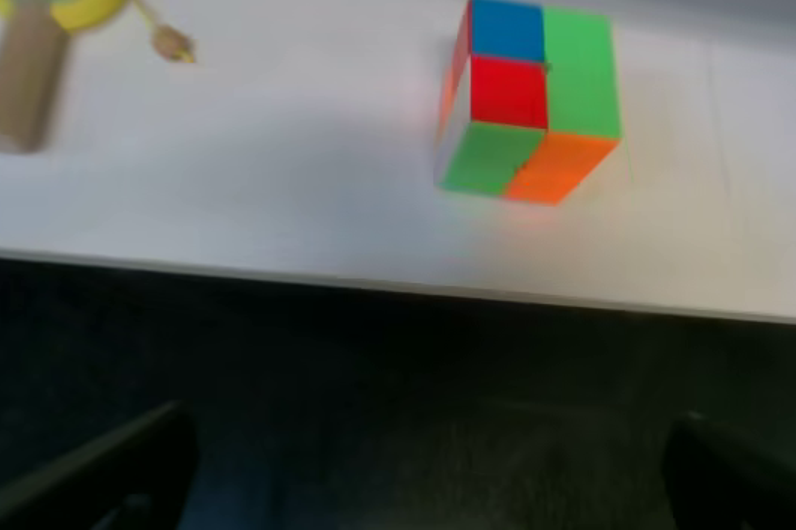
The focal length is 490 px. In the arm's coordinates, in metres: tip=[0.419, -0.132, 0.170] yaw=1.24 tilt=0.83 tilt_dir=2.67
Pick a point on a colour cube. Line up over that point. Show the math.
Colour cube: at (528, 132)
Spot straight below the gripper: (382, 423)
Error right in the picture ≈ 0.031 m
Error up in the picture ≈ 0.085 m
Picture right, in the arm's axes = (cos(yaw), sin(yaw)) = (cos(1.24), sin(1.24)) = (0.325, 0.946)
Picture up, in the arm's axes = (-sin(yaw), cos(yaw)) = (-0.946, 0.325)
Move = error right * picture right + error up * picture up = 0.031 * (0.325, 0.946) + 0.085 * (-0.946, 0.325) = (-0.070, 0.057) m
Target = tip + move = (0.419, -0.132) + (-0.070, 0.057) = (0.349, -0.075) m
Length of the move = sqrt((-0.070)^2 + 0.057^2) = 0.090 m
Lined up to begin with (within 0.02 m)? 0.090 >= 0.02, so no
